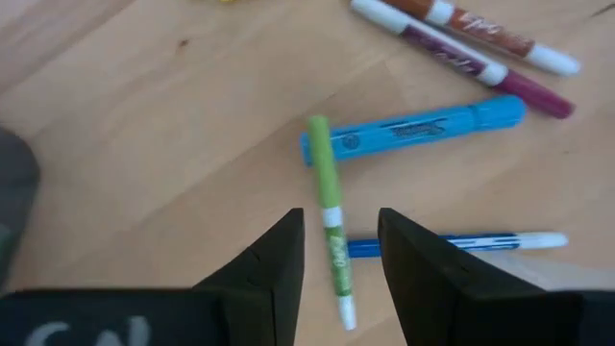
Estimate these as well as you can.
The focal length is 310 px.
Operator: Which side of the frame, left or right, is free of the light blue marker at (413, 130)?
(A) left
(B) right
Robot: A
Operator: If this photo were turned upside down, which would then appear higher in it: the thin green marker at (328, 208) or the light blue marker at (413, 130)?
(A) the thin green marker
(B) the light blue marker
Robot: A
